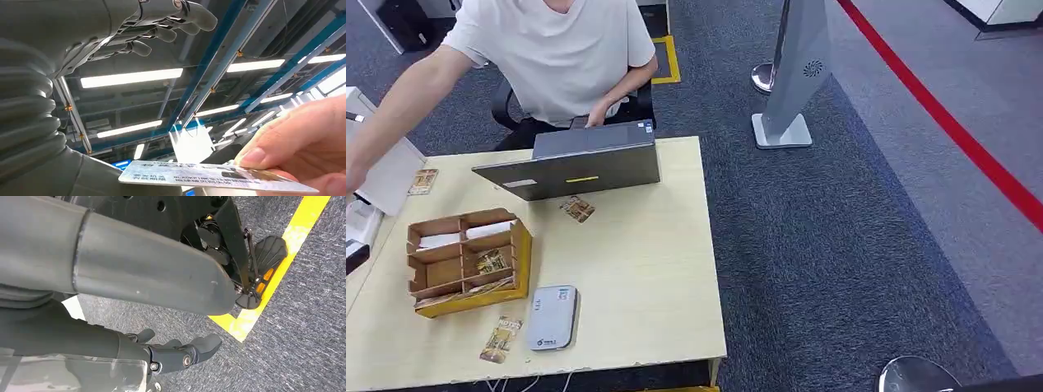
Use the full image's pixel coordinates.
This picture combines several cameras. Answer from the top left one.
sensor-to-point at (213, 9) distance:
232cm
